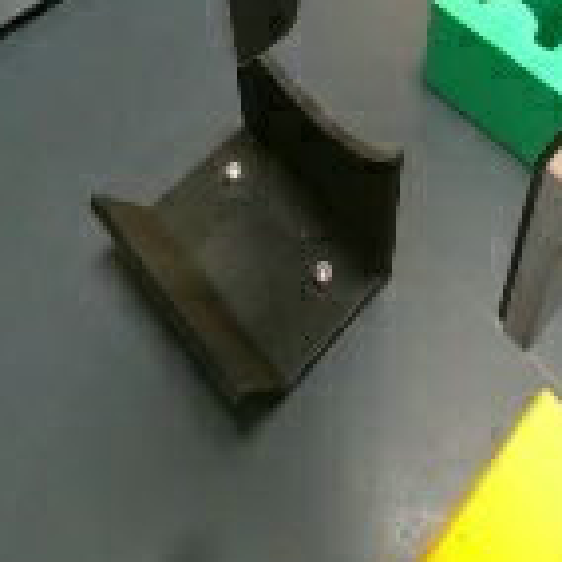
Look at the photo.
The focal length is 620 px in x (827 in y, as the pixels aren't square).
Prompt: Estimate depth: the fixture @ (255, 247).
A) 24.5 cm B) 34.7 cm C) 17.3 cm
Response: B

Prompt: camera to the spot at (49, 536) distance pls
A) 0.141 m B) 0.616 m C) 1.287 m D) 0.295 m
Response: D

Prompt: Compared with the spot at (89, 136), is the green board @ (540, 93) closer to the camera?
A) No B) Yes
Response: B

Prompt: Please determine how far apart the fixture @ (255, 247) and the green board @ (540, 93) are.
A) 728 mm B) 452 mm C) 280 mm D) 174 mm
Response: D

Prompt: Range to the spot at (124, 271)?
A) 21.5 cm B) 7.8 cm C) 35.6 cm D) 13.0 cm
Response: C

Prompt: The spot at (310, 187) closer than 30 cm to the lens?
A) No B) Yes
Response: A

